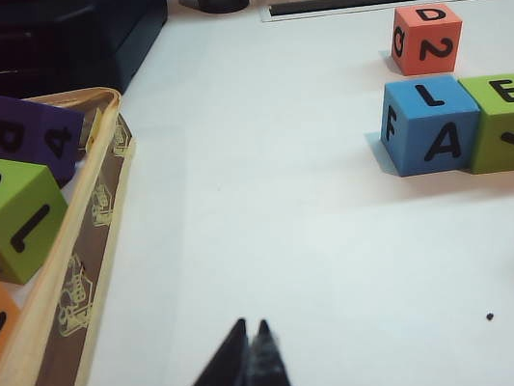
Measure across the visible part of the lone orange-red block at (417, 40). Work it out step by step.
Real size ≈ 6.4 cm
Endpoints: (392, 40), (459, 40)
Size in the image = 459 − 392 = 67 px
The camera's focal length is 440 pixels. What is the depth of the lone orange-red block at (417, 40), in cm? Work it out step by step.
Distance = focal length × real size / size in the image = 440 × 6.4 / 67 = 42.0 cm
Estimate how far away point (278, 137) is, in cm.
36.6
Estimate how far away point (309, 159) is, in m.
0.34
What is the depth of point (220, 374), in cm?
7.8
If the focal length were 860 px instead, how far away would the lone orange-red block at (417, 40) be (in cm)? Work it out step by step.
Distance = focal length × real size / size in the image = 860 × 6.4 / 67 = 82.1 cm
